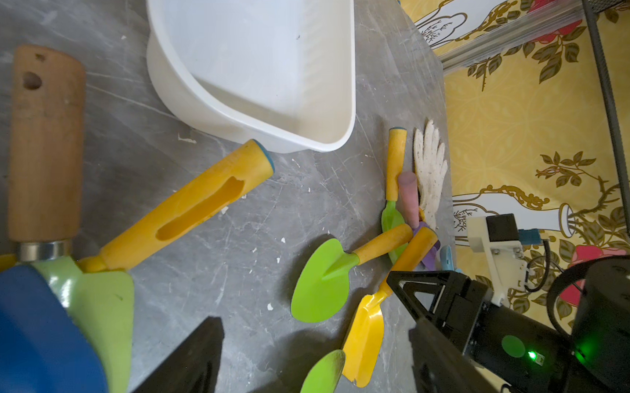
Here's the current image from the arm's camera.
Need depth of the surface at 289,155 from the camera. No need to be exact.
~25 centimetres.
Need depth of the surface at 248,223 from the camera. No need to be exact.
~21 centimetres.
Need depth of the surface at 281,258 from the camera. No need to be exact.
~23 centimetres.
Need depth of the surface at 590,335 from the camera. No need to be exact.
~16 centimetres.
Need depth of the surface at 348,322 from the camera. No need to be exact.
~29 centimetres.
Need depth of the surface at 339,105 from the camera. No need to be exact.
~23 centimetres.
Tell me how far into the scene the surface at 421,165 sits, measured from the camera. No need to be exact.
~48 centimetres.
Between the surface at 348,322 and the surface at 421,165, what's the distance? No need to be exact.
~31 centimetres.
